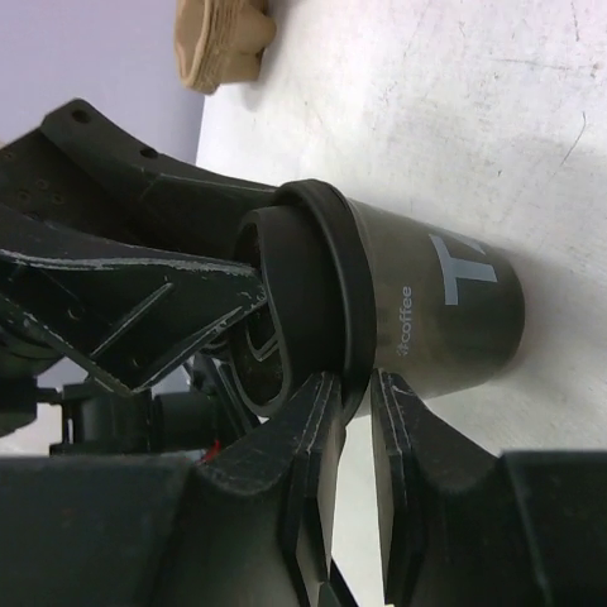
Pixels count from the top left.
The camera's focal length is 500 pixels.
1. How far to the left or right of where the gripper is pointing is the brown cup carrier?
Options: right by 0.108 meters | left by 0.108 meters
left by 0.108 meters
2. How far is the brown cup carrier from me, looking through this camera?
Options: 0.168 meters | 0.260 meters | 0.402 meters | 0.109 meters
0.402 meters
